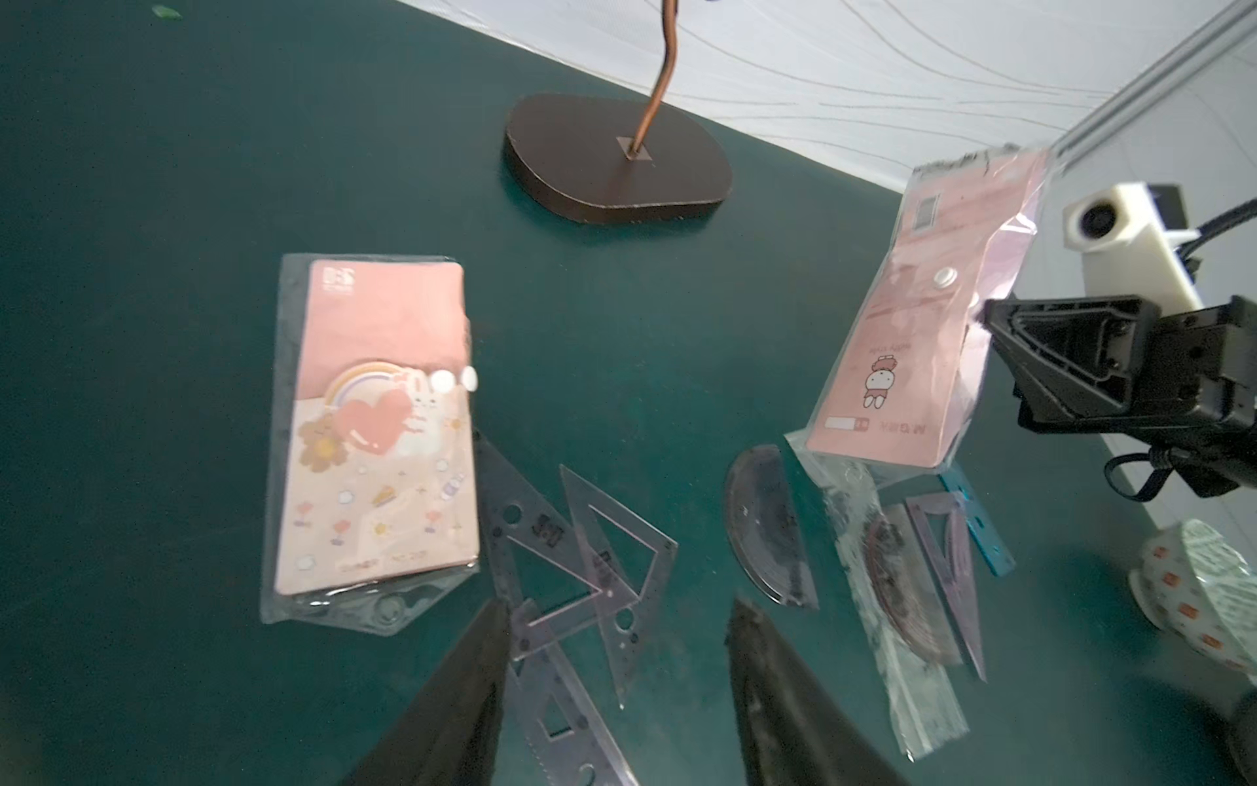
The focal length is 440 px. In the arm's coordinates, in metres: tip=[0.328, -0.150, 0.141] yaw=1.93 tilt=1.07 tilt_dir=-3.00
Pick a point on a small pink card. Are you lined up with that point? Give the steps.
Small pink card: at (382, 473)
Where the gripper would land if it went straight down: (515, 655)
Error right in the image: about -0.072 m
Error up in the image: about 0.065 m
Image right, in the arm's axes = (cos(yaw), sin(yaw)) = (cos(1.93), sin(1.93)) = (-0.352, 0.936)
Image up, in the arm's axes = (-sin(yaw), cos(yaw)) = (-0.936, -0.352)
Move = error right * image right + error up * image up = -0.072 * (-0.352, 0.936) + 0.065 * (-0.936, -0.352) = (-0.035, -0.090) m
New position = tip + move = (0.328, -0.150) + (-0.035, -0.090) = (0.293, -0.240) m
Length of the move = sqrt((-0.035)^2 + (-0.090)^2) = 0.097 m
Lined up (within 0.02 m)? 0.097 >= 0.02, so no
